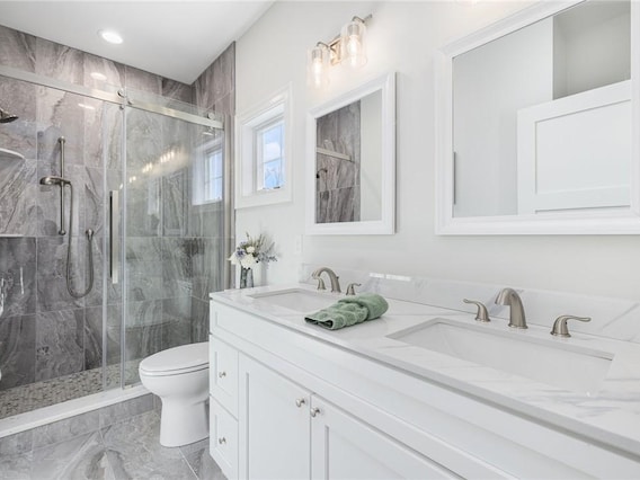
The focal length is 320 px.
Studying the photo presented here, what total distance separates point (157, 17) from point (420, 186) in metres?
2.15

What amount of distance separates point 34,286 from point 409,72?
113 inches

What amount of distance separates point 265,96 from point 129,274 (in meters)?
1.46

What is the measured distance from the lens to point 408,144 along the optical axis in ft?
4.35

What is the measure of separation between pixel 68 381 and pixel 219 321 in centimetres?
179

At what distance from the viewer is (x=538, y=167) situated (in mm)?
994

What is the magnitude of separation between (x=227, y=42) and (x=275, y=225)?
1.55 m

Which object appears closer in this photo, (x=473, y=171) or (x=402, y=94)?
(x=473, y=171)

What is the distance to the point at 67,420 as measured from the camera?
72.5 inches

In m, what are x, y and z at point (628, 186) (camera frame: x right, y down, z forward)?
(0.80, -0.14, 0.83)

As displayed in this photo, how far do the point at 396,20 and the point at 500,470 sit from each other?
1.56 m

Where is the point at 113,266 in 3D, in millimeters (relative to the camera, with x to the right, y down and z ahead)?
(-1308, 168, 2067)

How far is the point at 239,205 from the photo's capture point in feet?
7.97

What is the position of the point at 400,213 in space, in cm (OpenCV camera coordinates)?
(34, -11, 137)

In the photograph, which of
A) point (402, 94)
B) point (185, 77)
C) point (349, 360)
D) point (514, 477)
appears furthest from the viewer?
point (185, 77)

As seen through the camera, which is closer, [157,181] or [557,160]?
[557,160]

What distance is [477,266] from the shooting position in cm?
112

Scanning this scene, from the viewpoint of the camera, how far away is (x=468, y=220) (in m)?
1.13

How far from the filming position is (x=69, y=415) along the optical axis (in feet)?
6.08

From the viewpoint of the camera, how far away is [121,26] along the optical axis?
2.28 metres

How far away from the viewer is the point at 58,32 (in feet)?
7.72

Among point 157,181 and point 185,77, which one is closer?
point 157,181

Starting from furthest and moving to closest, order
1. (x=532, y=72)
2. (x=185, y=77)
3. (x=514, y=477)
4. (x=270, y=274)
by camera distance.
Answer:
1. (x=185, y=77)
2. (x=270, y=274)
3. (x=532, y=72)
4. (x=514, y=477)
